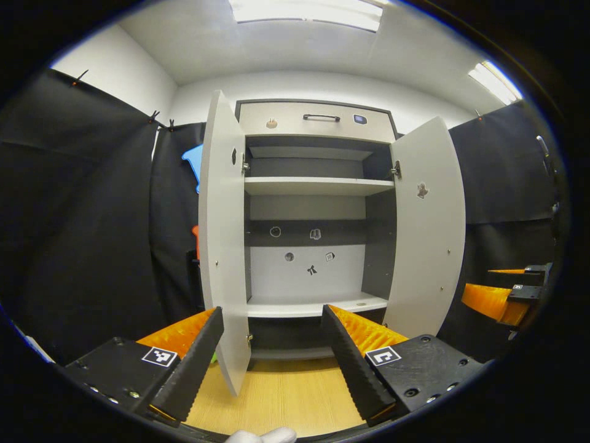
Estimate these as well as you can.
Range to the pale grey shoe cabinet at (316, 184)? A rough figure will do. Approximately 53cm.
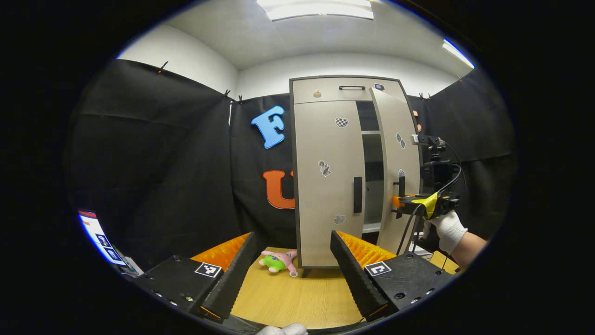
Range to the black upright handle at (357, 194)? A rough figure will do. Approximately 48cm.
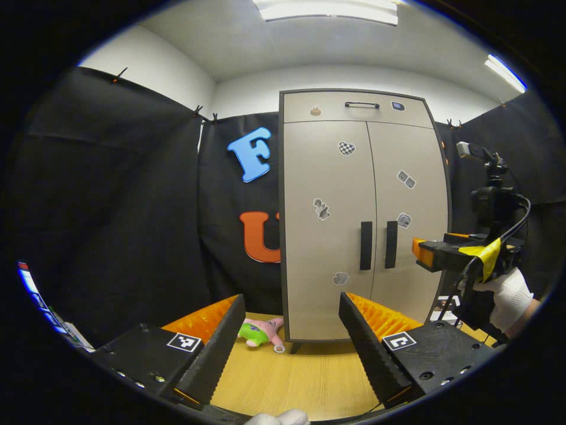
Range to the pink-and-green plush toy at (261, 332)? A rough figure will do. Approximately 63cm.
